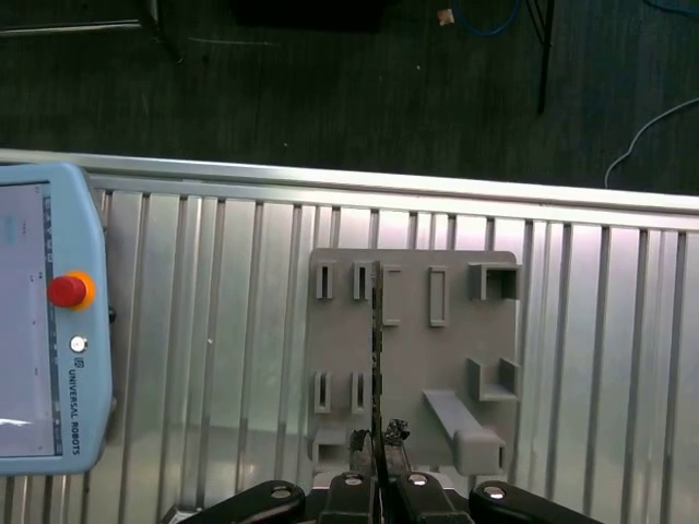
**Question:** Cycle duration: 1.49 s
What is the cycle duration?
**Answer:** The cycle duration is 1.49 s.

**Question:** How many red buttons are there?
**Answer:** Just one.

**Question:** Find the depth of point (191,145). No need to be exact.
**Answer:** The camera is 126 cm from point (191,145).

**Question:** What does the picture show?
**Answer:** A robot gripper is over a grey plastic board with raised holders on a ribbed metal table, with a light blue Universal Robots control pendant at the left.

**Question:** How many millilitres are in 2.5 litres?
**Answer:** There are 2500 millilitres in 2.5 litres.

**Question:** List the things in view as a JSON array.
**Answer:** ["teach pendant", "red stop button", "grey board with holders", "ribbed metal table", "black gripper", "cables", "dark floor"]

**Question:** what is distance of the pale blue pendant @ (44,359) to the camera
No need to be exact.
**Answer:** About 40 cm.

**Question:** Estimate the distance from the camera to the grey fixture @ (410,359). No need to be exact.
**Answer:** Looks like 43 cm.

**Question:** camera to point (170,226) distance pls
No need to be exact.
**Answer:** Approximately 44 cm.

